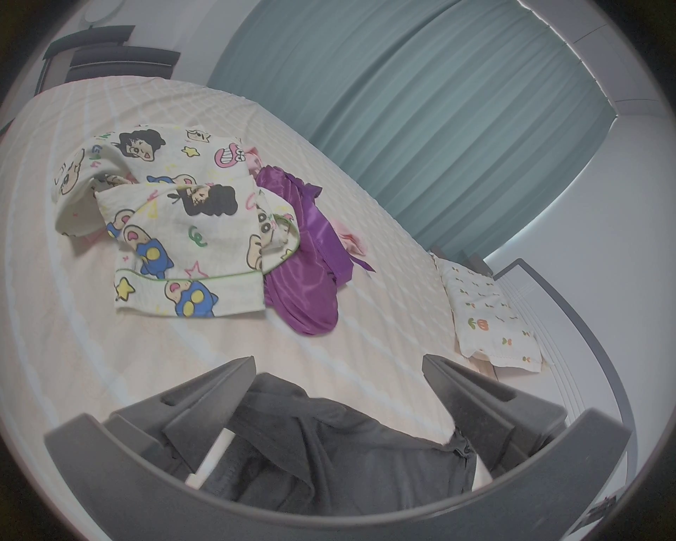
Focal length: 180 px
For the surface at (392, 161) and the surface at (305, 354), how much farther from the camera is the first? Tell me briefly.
Around 37.5 inches, I think.
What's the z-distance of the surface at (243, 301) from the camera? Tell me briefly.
6.4 inches, roughly.
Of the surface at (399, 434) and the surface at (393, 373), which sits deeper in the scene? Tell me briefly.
The surface at (393, 373) is more distant.
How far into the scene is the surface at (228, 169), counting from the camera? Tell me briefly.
About 7.8 inches.
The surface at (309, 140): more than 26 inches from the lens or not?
yes
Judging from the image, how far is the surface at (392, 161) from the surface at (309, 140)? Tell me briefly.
Around 25.2 inches.
